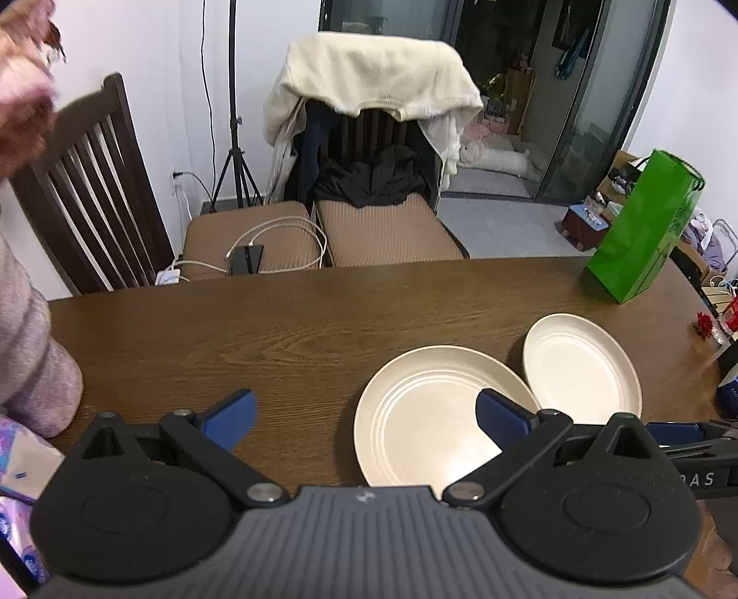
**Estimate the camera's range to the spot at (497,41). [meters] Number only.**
2.693

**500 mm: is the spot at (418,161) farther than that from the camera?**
yep

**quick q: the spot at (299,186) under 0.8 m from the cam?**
nope

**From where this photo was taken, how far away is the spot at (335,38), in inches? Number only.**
30.5

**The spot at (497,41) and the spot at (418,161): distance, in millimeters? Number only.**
3092

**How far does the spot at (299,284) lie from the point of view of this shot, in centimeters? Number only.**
44.4

